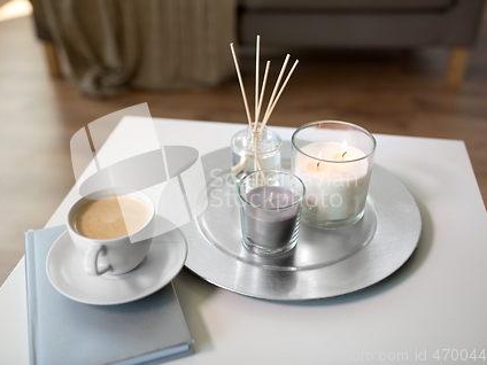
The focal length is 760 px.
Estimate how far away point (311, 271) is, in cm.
83.6
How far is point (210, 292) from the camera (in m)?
0.83
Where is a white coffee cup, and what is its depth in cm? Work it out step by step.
Location: (114, 247)
Edges: (100, 274), (128, 188)
Span in pixels = sqrt((128 - 100)^2 + (274 - 188)^2) = 90 px
Physical span ≈ 9.4 cm
Distance from the camera = focal length * physical span / span in pixels = 760 * 9.4 / 90 = 79.4 cm
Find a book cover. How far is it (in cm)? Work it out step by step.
Location: (95, 321)
Edges: (26, 295), (192, 352)
Span in pixels = sqrt((192 - 26)^2 + (352 - 295)^2) = 176 px
Physical span ≈ 17.9 cm
Distance from the camera = focal length * physical span / span in pixels = 760 * 17.9 / 176 = 77.3 cm
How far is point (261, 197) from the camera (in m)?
0.86
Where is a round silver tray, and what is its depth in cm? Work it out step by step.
Location: (312, 249)
Edges: (159, 210), (416, 242)
Span in pixels = sqrt((416 - 159)^2 + (242 - 210)^2) = 259 px
Physical span ≈ 29.6 cm
Distance from the camera = focal length * physical span / span in pixels = 760 * 29.6 / 259 = 86.9 cm
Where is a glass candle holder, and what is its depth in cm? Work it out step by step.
Location: (333, 171)
Edges: (331, 121), (335, 226)
Span in pixels = sqrt((335 - 331)^2 + (226 - 121)^2) = 105 px
Physical span ≈ 12.6 cm
Distance from the camera = focal length * physical span / span in pixels = 760 * 12.6 / 105 = 91.2 cm
